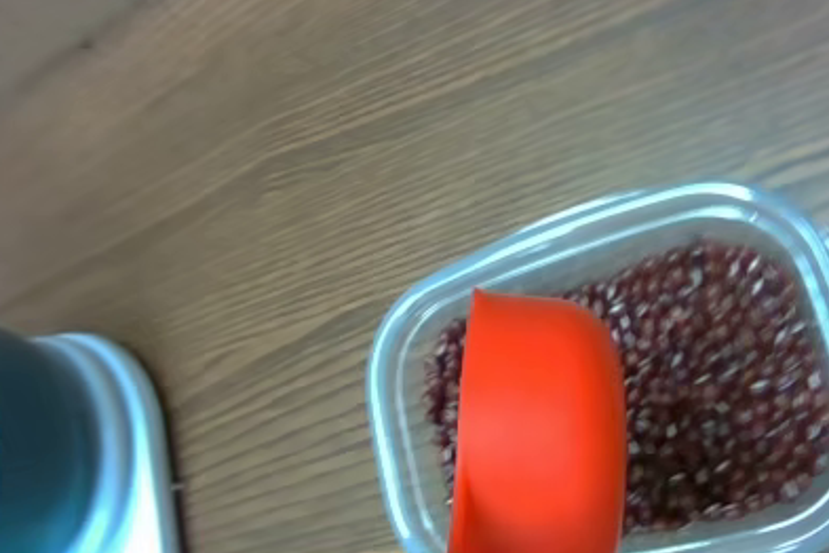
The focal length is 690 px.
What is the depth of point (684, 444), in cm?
23.5
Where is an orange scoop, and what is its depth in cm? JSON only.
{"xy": [538, 507], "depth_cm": 11.1}
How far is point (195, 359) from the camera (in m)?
0.395
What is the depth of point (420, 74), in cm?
34.5
